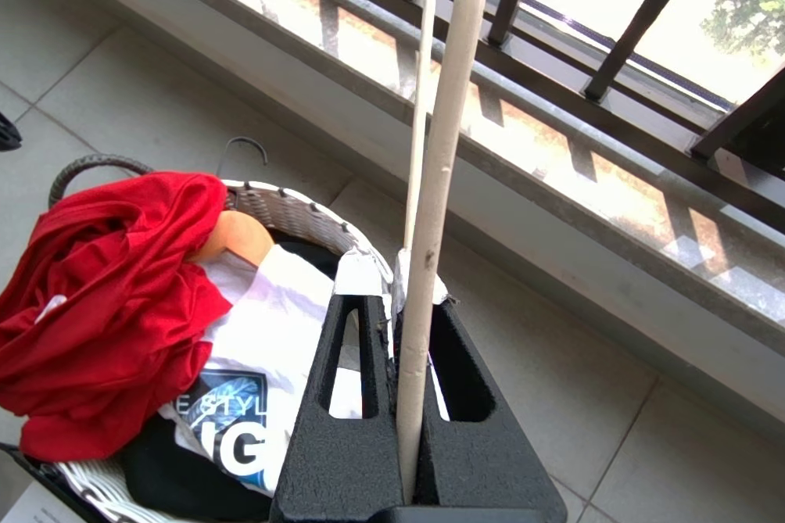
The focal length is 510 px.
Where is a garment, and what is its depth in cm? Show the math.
Location: (84, 368)
Edge pixels: (23, 414), (214, 178)
Apparent size = √((214 - 23)² + (414 - 178)²) = 304 px
Actual size ≈ 26.8 cm
Depth = focal length · actual size / apparent size = 510 · 26.8 / 304 = 45.0 cm
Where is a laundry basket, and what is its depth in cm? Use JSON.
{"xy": [286, 212], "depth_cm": 55.4}
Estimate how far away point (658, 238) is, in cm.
56.9
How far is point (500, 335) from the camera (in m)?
0.816
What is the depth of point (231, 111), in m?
0.961
